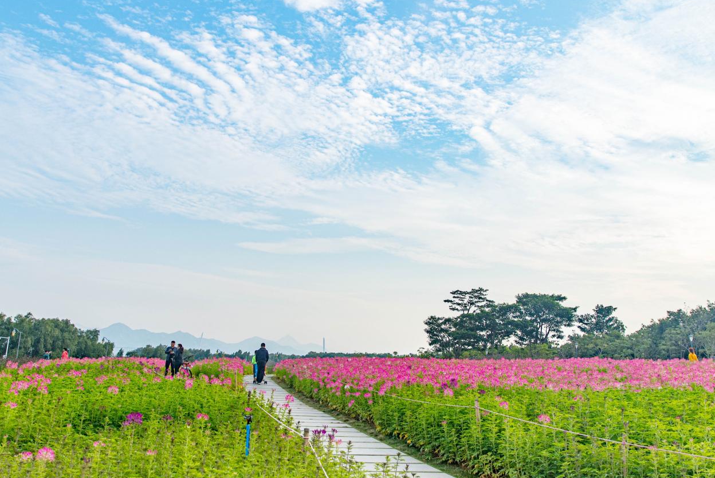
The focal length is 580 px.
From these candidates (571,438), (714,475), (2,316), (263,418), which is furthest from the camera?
(2,316)

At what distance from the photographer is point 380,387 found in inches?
469

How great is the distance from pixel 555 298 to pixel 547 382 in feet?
171

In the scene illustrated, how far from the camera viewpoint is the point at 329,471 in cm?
517

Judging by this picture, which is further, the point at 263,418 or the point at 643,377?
the point at 643,377

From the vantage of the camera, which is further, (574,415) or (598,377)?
(598,377)

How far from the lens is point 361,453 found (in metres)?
8.43

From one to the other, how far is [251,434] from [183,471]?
1817mm

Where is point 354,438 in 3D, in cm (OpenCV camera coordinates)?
(-5, 352, 1016)

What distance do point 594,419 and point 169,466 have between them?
4.69 m

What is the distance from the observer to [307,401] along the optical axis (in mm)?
16869

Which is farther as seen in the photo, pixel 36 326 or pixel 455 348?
pixel 36 326

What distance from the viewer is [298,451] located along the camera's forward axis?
18.9ft

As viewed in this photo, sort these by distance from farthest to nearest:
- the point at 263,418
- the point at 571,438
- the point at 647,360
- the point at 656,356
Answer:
the point at 656,356 → the point at 647,360 → the point at 263,418 → the point at 571,438

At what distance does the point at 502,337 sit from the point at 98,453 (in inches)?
1972

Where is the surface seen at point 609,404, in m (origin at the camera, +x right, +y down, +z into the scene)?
(3.14, 2.06, 7.22)

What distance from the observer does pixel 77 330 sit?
3037 inches

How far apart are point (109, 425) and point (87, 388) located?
2.39 meters

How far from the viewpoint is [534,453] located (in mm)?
6537

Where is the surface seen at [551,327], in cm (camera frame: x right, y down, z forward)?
(2003, 924, 6012)

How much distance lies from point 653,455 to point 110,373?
12604 millimetres

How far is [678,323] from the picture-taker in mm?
52758

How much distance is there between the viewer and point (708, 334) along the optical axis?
40233 mm
